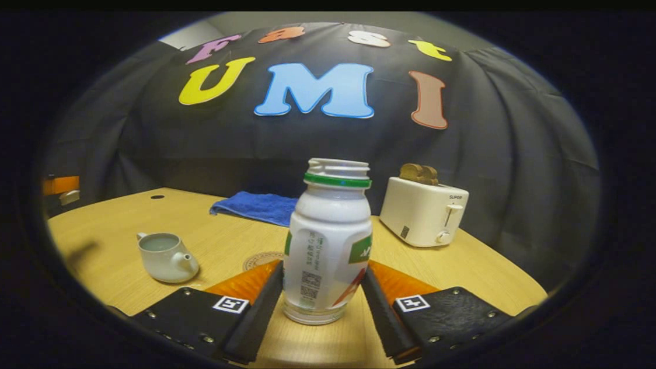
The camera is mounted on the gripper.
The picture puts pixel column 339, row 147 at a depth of 54.0cm.
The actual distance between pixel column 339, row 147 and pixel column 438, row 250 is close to 39.2cm.
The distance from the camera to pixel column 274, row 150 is 54.7cm.
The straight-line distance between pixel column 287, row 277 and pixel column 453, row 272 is 28.1cm.
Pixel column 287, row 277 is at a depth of 11.5cm.
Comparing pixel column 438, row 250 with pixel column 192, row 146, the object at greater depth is pixel column 192, row 146.
